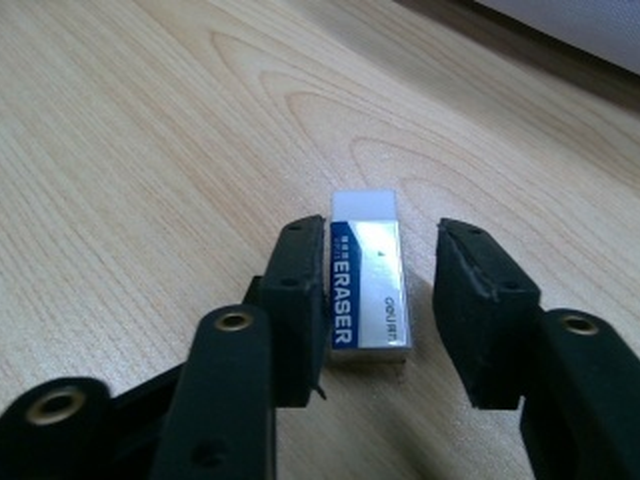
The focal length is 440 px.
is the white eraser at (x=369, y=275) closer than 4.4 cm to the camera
No.

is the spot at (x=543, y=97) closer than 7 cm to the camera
No.

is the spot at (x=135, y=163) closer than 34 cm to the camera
Yes.

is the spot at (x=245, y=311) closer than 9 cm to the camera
Yes.

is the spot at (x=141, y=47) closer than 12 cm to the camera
No.

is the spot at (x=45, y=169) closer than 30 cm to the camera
Yes.

